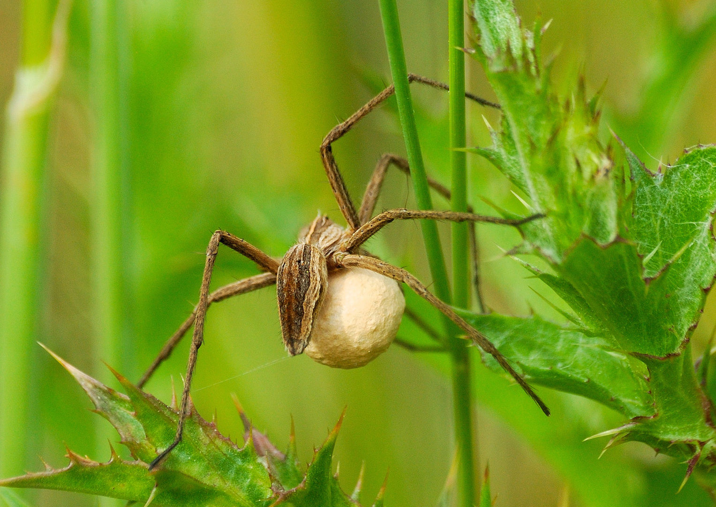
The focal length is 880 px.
1. At what distance from the camera does the spider's egg sac at [356, 318] appear?
1) 4.7 in
2) 3.3 in
3) 2.4 in
2
2. Could you check which is nearer to the camera, the spider at [332, 263] or the thorn at [611, 431]?
1) the spider
2) the thorn
2
3. Tell me how far into the scene the thistle leaf at [564, 360] sits, measured from the camera.
1) 1.7 in
2) 0.6 in
3) 2.8 in
4) 1.0 in
3
4. From where the camera is, is the surface at [673, 426] the more distant one compared to the surface at [108, 174]?
1) Yes
2) No
2
5. Find the depth of the surface at [461, 361].
1) 5.6 in
2) 3.1 in
2
